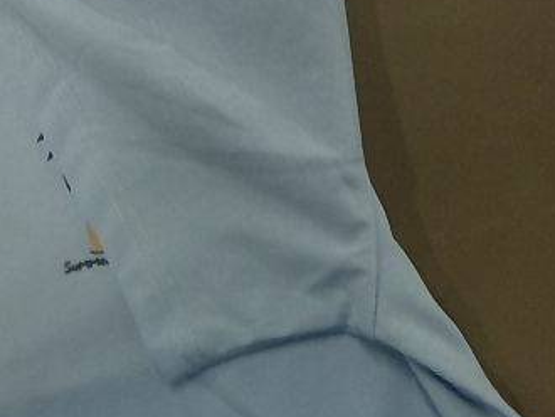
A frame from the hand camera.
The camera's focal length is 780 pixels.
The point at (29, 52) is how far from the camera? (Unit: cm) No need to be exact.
34
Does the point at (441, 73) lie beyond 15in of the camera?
Nope.
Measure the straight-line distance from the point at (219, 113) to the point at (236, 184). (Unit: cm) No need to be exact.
3
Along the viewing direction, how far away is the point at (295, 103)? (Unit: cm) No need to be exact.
31
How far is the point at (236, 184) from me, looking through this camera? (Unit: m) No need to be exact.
0.32
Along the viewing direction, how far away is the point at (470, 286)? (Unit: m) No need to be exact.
0.29
